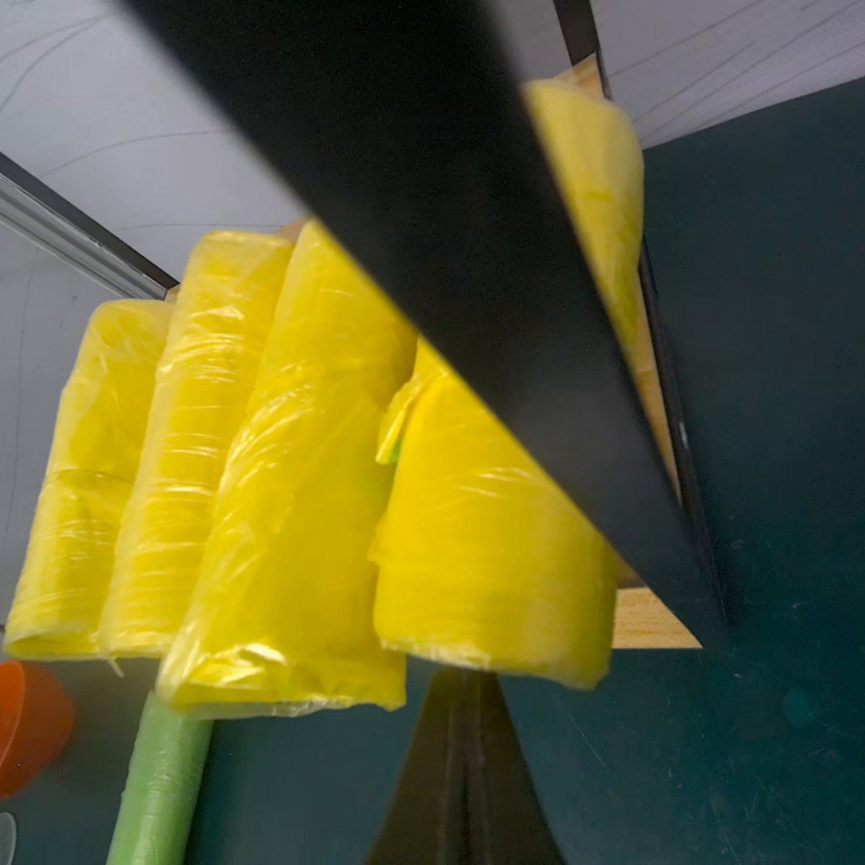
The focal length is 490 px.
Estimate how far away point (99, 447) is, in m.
0.180
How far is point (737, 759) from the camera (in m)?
0.228
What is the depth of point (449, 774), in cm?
6.7
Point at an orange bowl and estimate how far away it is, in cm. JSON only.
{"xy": [1, 707], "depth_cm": 47.2}
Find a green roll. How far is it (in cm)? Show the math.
Position in the image: (159, 791)
Edge pixels: (128, 779), (197, 795)
Size in the image = √((197 - 128)² + (795 - 779)²) = 71 px
Actual size ≈ 5.0 cm
Depth = focal length × actual size / size in the image = 490 × 5.0 / 71 = 34.5 cm
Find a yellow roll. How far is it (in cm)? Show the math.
Position in the image: (221, 316)
Edge pixels: (128, 656), (245, 233)
Size in the image = √((245 - 128)² + (656 - 233)²) = 439 px
Actual size ≈ 13.6 cm
Depth = focal length × actual size / size in the image = 490 × 13.6 / 439 = 15.2 cm
